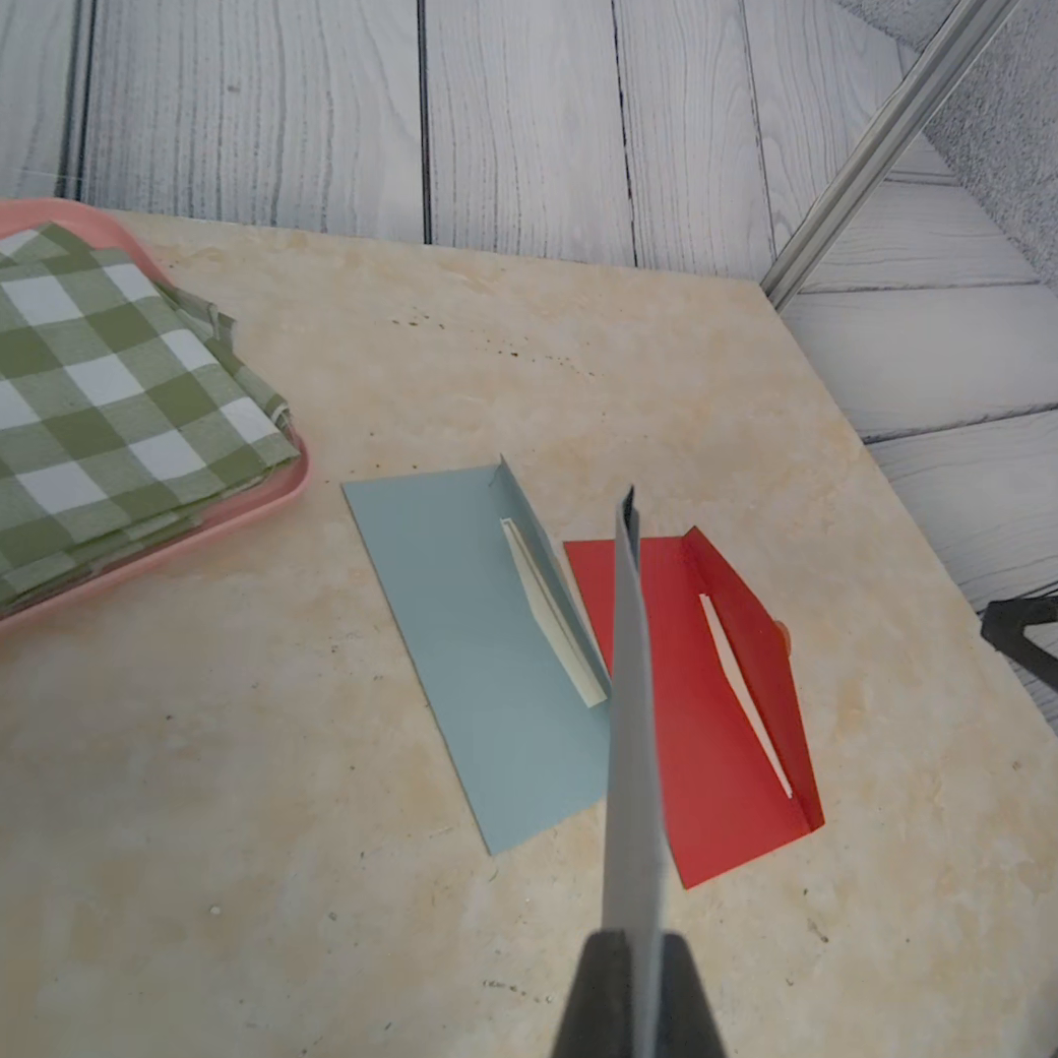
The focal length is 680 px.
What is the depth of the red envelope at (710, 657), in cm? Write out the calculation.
Physical size: about 21.4 cm
Opposite edges: (685, 535), (752, 858)
Size in pixels = sqrt((752 - 685)^2 + (858 - 535)^2) = 330 px
Depth = focal length * physical size / size in pixels = 680 * 21.4 / 330 = 44.1 cm
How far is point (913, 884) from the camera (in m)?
0.477
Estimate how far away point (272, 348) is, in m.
0.425
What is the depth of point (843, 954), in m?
0.420
